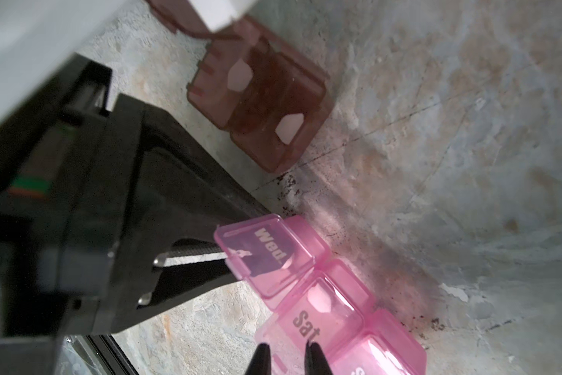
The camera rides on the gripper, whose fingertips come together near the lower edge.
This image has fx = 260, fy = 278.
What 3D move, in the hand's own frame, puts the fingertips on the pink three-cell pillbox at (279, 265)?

0.1 centimetres to the left, then 2.5 centimetres up, then 1.9 centimetres forward

